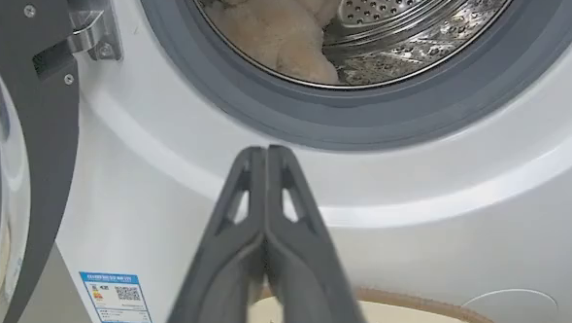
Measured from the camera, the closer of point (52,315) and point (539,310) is point (539,310).
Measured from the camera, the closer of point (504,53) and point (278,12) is point (504,53).
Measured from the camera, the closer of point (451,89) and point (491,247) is point (451,89).
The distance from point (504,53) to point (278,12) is 28.4 centimeters.
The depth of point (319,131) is 41.9 centimeters.
